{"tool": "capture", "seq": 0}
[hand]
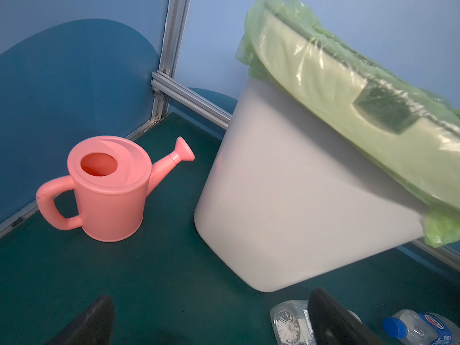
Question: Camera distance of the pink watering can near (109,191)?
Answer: Roughly 20.2 centimeters

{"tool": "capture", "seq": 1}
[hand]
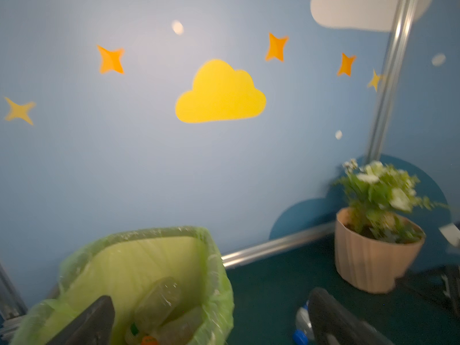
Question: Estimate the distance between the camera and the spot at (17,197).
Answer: Roughly 35.7 centimeters

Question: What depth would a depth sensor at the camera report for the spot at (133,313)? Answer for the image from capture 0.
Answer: Roughly 22.4 centimeters

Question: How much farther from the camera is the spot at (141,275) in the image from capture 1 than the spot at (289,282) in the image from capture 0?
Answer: 10.5 centimeters

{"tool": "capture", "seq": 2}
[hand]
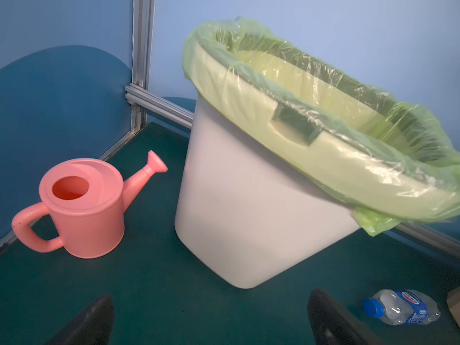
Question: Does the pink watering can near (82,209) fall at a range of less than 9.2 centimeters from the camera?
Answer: Nope

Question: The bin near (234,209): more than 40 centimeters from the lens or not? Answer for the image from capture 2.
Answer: Nope

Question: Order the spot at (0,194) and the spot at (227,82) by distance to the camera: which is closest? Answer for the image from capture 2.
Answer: The spot at (227,82)

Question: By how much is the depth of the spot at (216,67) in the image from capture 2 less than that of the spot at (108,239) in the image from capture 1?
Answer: 20.0 centimeters

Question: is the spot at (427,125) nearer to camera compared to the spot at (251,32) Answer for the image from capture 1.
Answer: Nope

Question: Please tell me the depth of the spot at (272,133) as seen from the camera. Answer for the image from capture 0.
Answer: Roughly 18.7 centimeters

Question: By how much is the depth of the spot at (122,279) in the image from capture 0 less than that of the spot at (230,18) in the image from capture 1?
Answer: 21.1 centimeters

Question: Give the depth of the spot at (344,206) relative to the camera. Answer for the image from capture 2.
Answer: Roughly 16.7 centimeters

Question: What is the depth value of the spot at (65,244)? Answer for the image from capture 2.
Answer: Roughly 25.0 centimeters

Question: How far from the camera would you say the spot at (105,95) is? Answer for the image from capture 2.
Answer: Roughly 40.9 centimeters

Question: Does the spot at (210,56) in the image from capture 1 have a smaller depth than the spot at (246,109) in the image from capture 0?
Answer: Nope

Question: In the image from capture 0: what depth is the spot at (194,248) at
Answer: Roughly 32.1 centimeters

